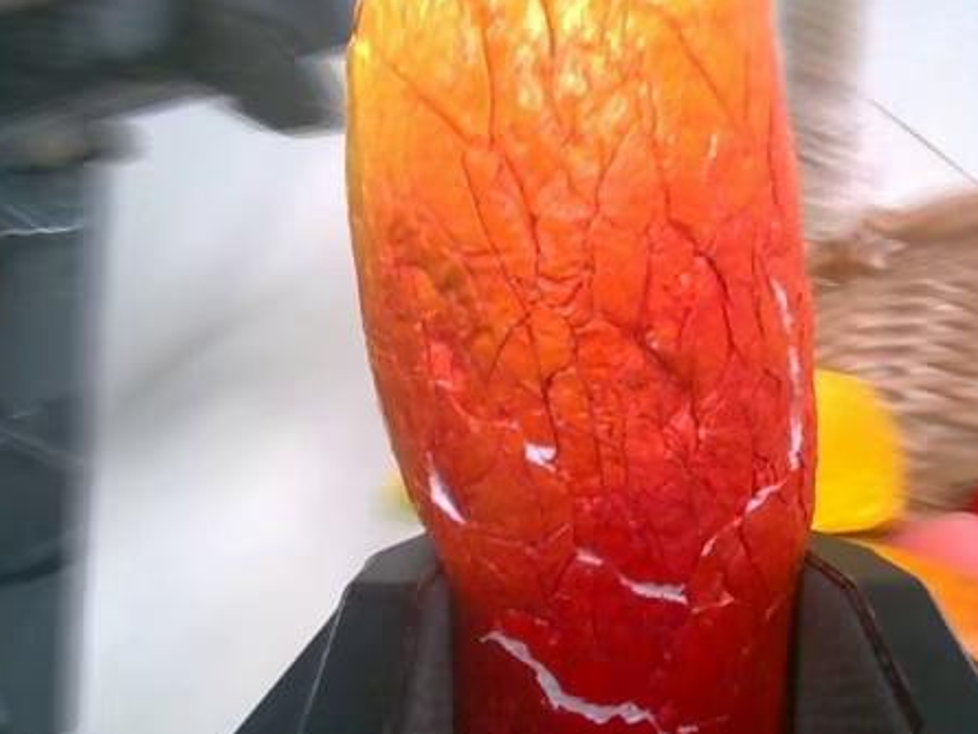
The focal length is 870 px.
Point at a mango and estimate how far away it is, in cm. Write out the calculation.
Location: (590, 420)
Opposite edges: (389, 437), (811, 394)
Size in the image = √((811 - 389)² + (437 - 394)²) = 424 px
True size ≈ 3.8 cm
Depth = focal length × true size / size in the image = 870 × 3.8 / 424 = 7.8 cm
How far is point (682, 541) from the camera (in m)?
0.07
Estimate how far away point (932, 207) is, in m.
0.21
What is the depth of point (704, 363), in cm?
7.3
